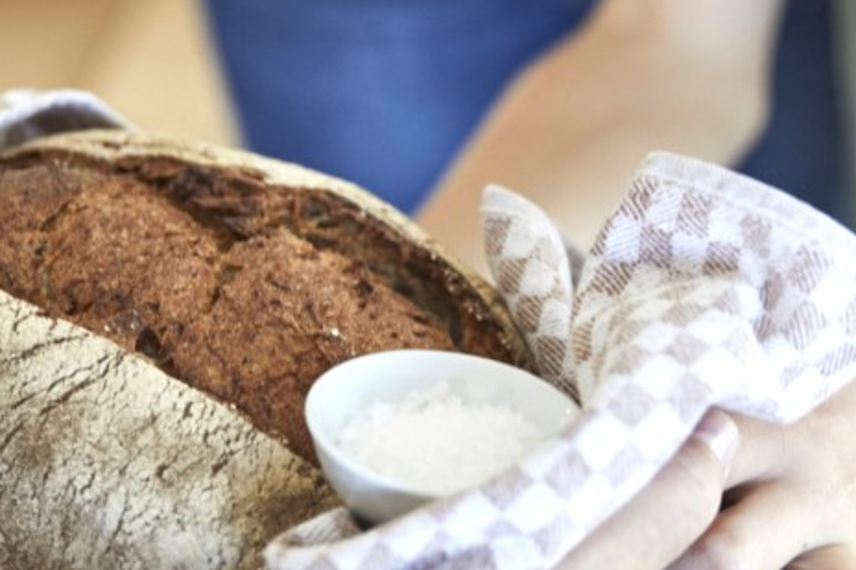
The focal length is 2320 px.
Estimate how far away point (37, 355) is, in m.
0.751
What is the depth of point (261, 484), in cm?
72.3
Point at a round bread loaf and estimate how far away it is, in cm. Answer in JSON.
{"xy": [98, 358], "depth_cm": 74.8}
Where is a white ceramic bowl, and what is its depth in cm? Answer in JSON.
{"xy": [401, 386], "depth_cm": 70.7}
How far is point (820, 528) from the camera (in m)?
0.721
